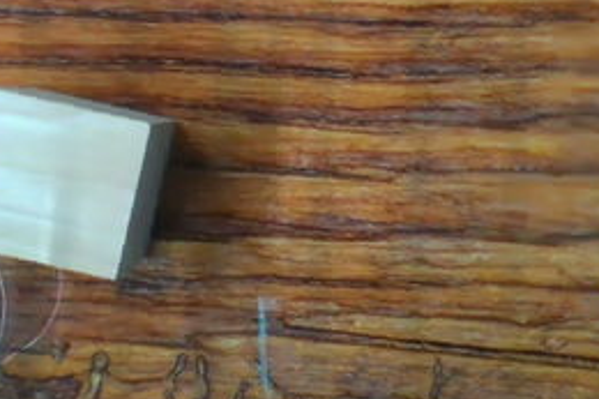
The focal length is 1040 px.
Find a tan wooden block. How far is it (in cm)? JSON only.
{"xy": [67, 181], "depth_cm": 36.3}
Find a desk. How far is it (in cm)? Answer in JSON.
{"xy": [597, 74], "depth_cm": 41.2}
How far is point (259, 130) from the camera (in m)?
0.418
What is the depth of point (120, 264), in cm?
36.5
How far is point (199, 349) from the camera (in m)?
0.417
